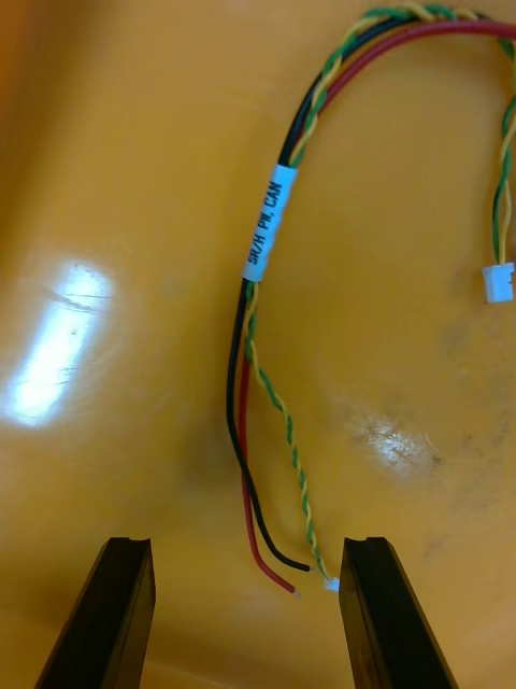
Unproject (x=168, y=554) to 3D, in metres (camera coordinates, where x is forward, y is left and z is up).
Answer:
(0.135, 0.026, -0.068)

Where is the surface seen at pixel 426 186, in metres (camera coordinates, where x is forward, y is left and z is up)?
(0.089, -0.038, 0.033)

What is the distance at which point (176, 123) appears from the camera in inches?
3.30

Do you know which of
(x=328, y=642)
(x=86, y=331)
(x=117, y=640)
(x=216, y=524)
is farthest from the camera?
(x=328, y=642)

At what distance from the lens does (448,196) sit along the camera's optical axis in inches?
3.55

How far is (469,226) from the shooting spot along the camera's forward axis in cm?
9.3

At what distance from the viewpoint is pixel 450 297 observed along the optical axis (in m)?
0.10

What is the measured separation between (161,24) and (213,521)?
124 millimetres

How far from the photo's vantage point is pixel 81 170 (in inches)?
3.44

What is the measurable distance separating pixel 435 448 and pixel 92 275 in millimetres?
101

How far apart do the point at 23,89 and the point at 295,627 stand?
6.99 inches

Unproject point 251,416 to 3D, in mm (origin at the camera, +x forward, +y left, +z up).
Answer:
(113, -1, -19)

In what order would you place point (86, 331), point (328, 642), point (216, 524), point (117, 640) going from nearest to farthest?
point (117, 640)
point (86, 331)
point (216, 524)
point (328, 642)

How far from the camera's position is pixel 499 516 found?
130mm

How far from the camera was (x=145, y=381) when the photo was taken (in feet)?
0.35

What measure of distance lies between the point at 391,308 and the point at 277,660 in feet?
0.47

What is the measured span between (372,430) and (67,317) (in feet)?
0.28

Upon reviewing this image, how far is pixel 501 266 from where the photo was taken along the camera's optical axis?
9.4 centimetres

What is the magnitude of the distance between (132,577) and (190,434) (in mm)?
38

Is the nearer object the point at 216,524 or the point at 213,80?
the point at 213,80

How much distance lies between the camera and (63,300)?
99mm

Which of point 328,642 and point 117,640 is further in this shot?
point 328,642

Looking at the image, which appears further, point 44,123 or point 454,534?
point 454,534
